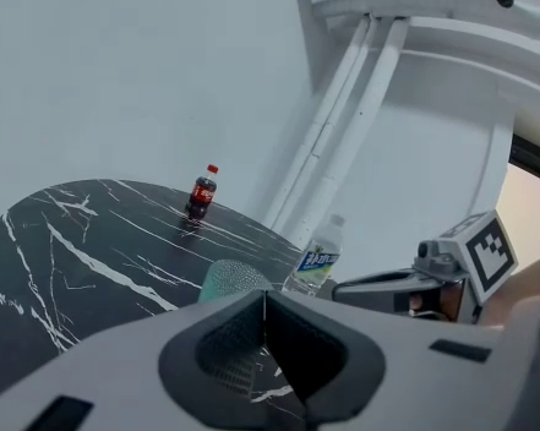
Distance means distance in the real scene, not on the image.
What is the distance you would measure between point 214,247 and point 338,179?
0.563m

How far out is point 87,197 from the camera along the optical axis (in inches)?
11.93

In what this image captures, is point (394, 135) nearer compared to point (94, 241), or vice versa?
point (94, 241)

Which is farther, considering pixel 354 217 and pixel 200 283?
pixel 354 217

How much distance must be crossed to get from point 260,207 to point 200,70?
0.756 m

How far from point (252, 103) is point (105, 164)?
73.4cm

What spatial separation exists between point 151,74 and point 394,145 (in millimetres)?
1077

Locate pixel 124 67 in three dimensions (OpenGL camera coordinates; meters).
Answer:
(-0.514, 0.521, -0.425)

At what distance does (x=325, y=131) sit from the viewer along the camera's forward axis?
775 mm

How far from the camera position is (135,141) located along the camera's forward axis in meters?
0.584

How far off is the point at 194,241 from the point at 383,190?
788mm

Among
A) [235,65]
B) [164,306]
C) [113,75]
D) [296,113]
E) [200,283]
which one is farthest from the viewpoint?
[296,113]

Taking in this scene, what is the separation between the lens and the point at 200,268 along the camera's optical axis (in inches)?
12.92

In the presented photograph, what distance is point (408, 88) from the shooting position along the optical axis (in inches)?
27.78

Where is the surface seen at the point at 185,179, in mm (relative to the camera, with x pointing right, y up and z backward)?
(-396, 167, -803)

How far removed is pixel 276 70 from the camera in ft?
2.723

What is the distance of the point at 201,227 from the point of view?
485mm

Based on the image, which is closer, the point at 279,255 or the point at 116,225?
the point at 116,225

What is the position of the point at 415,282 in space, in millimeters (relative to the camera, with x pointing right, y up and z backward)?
(146, -68, -156)

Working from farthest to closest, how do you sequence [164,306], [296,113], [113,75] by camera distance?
[296,113] > [113,75] > [164,306]

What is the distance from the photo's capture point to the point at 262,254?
0.521 m

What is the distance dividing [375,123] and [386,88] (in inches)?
7.15

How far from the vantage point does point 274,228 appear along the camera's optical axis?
0.886 metres
